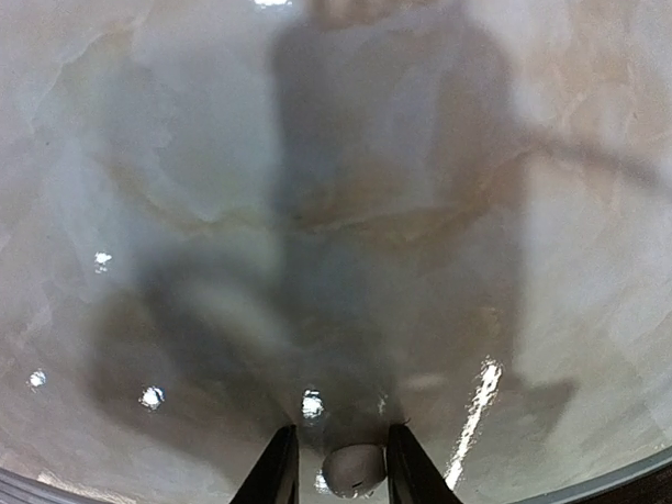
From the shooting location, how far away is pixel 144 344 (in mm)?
77

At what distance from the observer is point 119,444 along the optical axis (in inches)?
3.94

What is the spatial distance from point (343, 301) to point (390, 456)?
47mm

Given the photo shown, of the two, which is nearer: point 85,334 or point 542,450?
point 85,334

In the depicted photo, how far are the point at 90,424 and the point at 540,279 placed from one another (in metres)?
0.14

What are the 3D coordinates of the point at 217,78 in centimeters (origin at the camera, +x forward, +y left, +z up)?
(5.1, 1.8, 2.6)

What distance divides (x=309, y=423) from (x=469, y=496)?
8.4cm

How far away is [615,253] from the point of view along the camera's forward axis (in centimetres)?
6.7

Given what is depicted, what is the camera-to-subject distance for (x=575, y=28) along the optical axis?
46 mm

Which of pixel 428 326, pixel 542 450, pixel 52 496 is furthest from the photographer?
pixel 52 496

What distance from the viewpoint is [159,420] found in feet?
0.30

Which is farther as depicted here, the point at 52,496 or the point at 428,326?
the point at 52,496

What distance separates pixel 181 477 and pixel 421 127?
13.1 centimetres

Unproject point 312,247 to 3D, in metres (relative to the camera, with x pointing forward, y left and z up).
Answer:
(0.065, 0.004, 0.001)

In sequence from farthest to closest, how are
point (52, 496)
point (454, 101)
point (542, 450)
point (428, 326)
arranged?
1. point (52, 496)
2. point (542, 450)
3. point (428, 326)
4. point (454, 101)

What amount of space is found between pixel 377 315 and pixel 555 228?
0.128 ft

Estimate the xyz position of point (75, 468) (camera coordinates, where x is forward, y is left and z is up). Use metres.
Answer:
(0.115, 0.112, -0.093)

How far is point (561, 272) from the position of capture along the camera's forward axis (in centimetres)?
6.9

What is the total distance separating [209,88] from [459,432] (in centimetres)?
10.3

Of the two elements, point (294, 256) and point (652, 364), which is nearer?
point (294, 256)

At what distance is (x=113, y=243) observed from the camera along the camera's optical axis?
64 millimetres

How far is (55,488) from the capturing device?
13.3 cm

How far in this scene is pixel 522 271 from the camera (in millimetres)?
68
